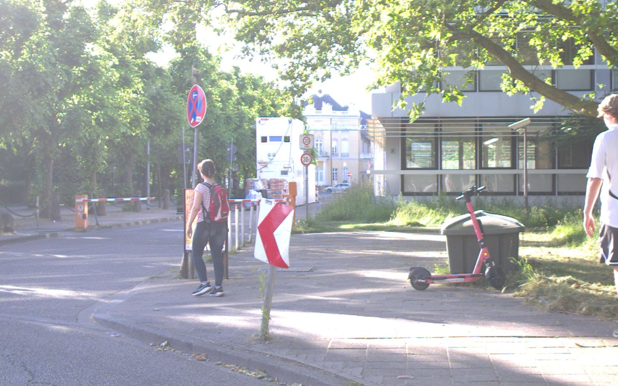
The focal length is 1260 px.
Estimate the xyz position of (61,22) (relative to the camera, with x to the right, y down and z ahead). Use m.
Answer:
(-9.01, -6.15, 45.77)

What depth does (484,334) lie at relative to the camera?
10.6 m

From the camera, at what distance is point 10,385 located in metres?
9.08

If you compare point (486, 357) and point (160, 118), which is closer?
point (486, 357)

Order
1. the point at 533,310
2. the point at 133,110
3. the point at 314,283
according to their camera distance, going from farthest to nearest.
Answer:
the point at 133,110 > the point at 314,283 > the point at 533,310

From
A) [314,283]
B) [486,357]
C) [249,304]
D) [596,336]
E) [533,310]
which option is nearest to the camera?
[486,357]

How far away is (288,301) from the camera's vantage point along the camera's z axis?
47.6ft

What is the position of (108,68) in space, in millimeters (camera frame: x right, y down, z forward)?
(-7299, -4482, 45737)

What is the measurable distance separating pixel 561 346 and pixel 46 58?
32.1 m

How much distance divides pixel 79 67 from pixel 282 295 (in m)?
27.5

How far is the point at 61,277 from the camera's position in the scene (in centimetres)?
1930

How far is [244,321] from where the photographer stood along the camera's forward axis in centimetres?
1188

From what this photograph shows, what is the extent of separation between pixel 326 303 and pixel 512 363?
5.11 metres

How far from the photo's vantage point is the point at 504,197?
146 ft

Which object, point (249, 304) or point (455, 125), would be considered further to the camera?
point (455, 125)

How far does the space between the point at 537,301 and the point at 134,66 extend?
42479 mm

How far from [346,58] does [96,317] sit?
1943cm

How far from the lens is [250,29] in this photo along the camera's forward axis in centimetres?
3096

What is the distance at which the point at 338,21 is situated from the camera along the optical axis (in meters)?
31.4

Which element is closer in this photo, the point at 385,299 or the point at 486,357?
the point at 486,357

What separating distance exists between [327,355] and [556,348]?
1.77 meters

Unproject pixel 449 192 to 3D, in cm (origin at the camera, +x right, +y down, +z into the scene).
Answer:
(500, -1, 4491)

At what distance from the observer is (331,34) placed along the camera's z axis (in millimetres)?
32193
